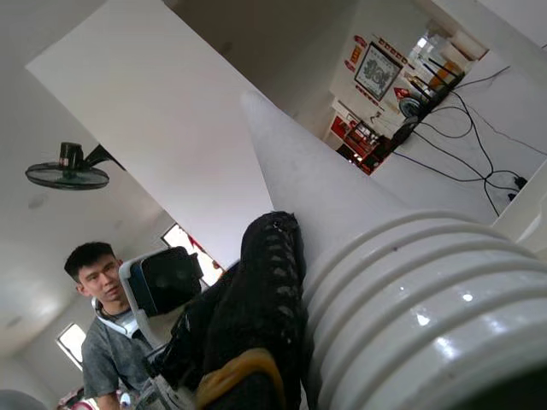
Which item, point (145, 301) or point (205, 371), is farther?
point (145, 301)

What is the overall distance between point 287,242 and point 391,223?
24mm

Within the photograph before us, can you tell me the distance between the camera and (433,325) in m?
0.063

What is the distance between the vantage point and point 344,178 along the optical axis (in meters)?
0.103

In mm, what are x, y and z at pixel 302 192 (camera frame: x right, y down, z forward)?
(10, -3, 108)

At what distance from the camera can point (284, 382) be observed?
6.6 cm

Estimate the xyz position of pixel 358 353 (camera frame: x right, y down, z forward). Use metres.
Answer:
(0.017, 0.030, 0.067)

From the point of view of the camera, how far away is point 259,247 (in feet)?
0.257

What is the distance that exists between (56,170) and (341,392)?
131.2cm

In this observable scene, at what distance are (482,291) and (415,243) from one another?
0.015m

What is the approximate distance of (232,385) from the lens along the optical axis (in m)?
0.063

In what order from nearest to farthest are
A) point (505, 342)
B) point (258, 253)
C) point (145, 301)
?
1. point (505, 342)
2. point (258, 253)
3. point (145, 301)

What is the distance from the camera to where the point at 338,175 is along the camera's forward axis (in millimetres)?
105

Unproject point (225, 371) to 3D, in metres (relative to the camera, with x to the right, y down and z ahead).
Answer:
(-0.009, 0.032, 0.064)

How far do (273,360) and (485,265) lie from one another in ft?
0.151

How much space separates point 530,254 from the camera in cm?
7.6

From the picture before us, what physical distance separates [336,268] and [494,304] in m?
0.029

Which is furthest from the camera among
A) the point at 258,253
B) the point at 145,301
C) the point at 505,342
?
the point at 145,301

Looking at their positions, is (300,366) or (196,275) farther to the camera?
(196,275)

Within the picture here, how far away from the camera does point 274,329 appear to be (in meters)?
0.068

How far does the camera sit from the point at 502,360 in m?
0.054

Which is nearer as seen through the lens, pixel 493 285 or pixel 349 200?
pixel 493 285

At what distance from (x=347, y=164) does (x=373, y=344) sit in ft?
0.201
